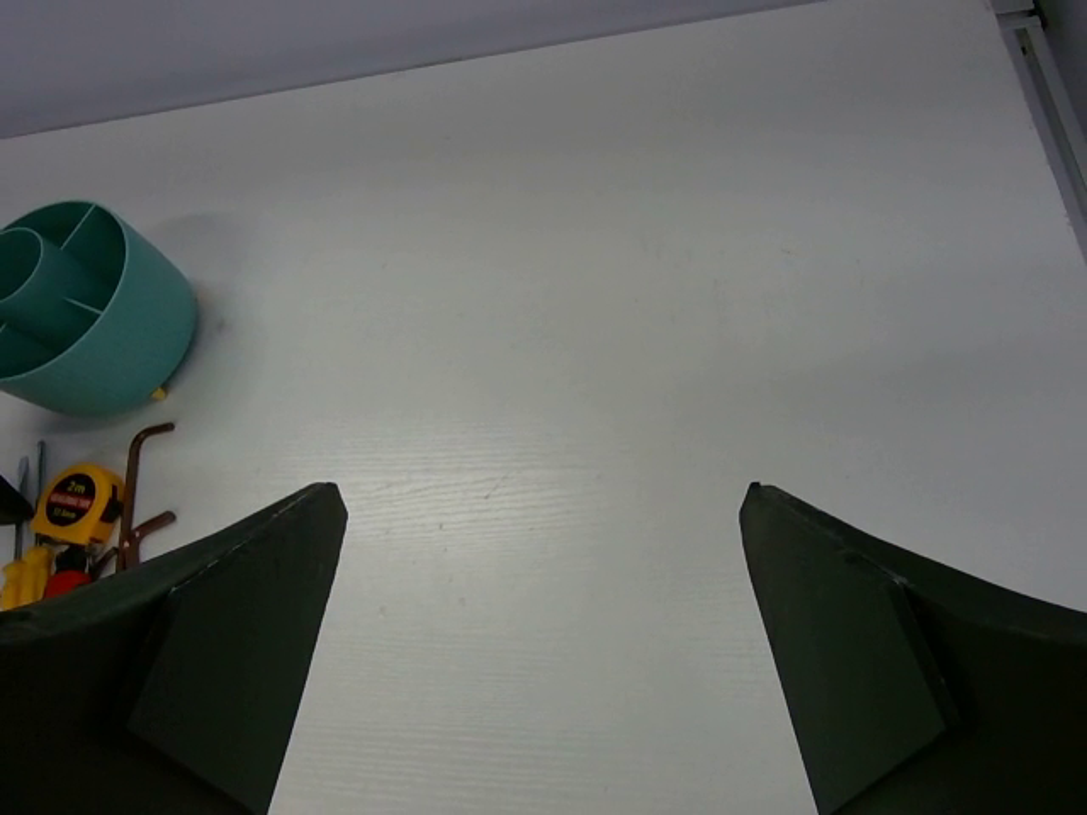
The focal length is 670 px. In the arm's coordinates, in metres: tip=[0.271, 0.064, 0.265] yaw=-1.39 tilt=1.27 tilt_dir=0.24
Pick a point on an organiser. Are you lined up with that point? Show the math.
Organiser: pixel (85, 306)
Going straight down, the gripper lands at: (633, 619)
Error right in the image ≈ -0.350 m
Error up in the image ≈ 0.198 m
Image right, in the arm's axes = (cos(yaw), sin(yaw)) = (cos(-1.39), sin(-1.39)) = (0.180, -0.984)
Image up, in the arm's axes = (-sin(yaw), cos(yaw)) = (0.984, 0.180)
Move = error right * image right + error up * image up = -0.350 * (0.180, -0.984) + 0.198 * (0.984, 0.180) = (0.132, 0.380) m
Target = tip + move = (0.271, 0.064) + (0.132, 0.380) = (0.403, 0.444) m
Distance to move = sqrt(0.132^2 + 0.380^2) = 0.402 m
Lined up (within 0.02 m)? 0.402 >= 0.02, so no
